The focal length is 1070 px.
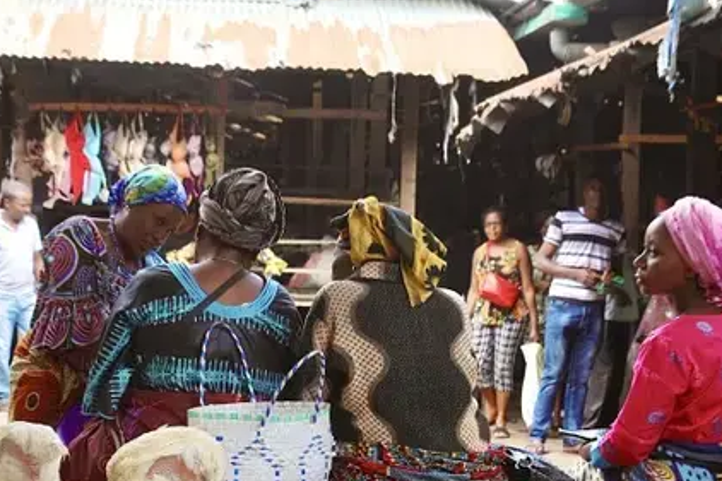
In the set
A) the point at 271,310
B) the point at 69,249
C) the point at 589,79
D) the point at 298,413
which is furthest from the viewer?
the point at 589,79

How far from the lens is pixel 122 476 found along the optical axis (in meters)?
2.52

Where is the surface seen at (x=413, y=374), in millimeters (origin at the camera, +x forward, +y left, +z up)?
(3157, -153, -393)

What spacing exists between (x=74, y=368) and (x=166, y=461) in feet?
5.26

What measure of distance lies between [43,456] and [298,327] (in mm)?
1074

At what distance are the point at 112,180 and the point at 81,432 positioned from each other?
658 cm

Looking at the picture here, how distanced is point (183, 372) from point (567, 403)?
620 cm

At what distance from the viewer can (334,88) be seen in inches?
462

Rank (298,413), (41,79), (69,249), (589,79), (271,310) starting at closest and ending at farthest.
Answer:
(298,413) → (271,310) → (69,249) → (589,79) → (41,79)

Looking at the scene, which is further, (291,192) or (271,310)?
(291,192)

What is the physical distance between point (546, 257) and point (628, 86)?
152cm

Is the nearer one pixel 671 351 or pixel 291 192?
pixel 671 351

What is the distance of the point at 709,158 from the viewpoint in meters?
8.97

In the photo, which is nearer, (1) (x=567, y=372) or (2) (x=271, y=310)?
(2) (x=271, y=310)

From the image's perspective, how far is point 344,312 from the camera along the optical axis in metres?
3.18

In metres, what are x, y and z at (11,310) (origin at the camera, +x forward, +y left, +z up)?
(9.83, 3.26, -0.65)

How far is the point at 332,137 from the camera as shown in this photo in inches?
459

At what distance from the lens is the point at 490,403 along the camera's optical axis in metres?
10.4

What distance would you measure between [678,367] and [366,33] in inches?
283

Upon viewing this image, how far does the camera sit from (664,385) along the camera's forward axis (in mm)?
3138

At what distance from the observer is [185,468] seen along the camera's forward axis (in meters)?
2.51

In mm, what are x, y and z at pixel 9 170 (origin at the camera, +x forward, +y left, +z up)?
(10038, 3323, 664)

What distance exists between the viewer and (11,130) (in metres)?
10.4
